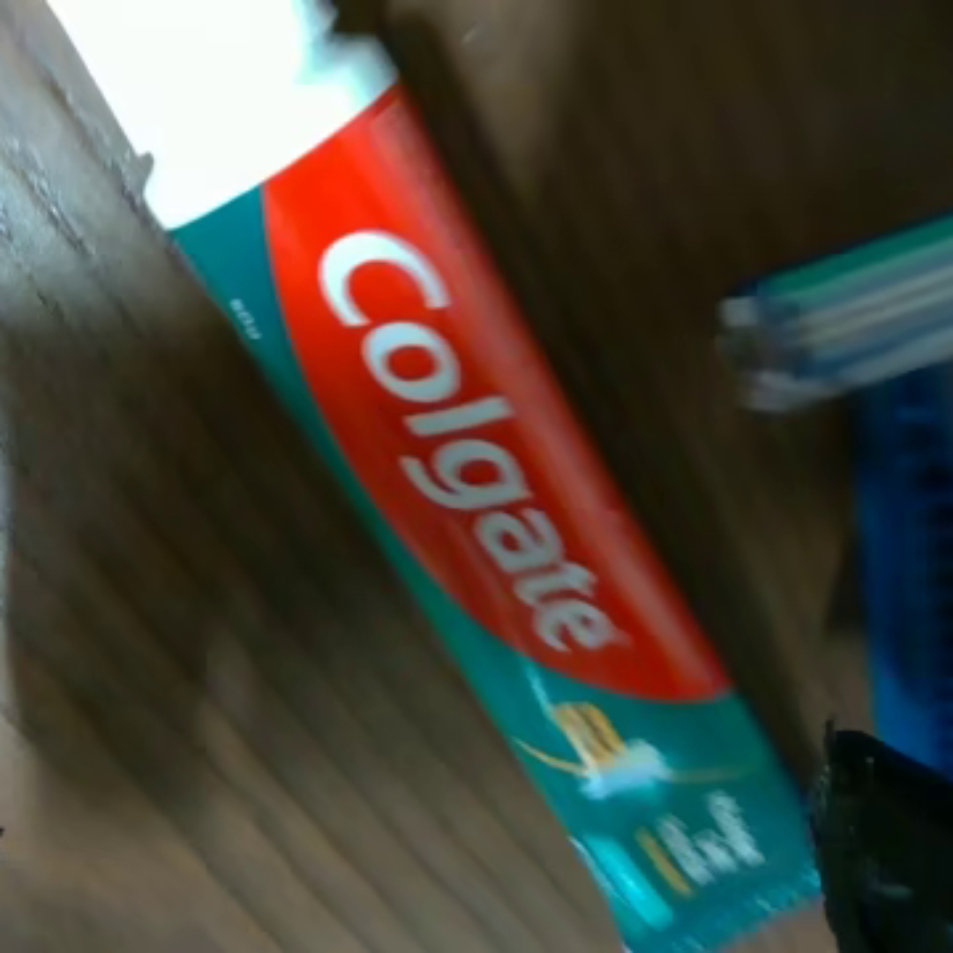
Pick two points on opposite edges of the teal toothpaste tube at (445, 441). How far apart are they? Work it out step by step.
Actual size ≈ 2.3 cm
Endpoints: (350, 495), (554, 381)
Apparent size = sqrt((554 - 350)^2 + (495 - 381)^2) = 234 px
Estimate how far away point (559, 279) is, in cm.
8.6
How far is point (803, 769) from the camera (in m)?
0.119
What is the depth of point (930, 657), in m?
0.103
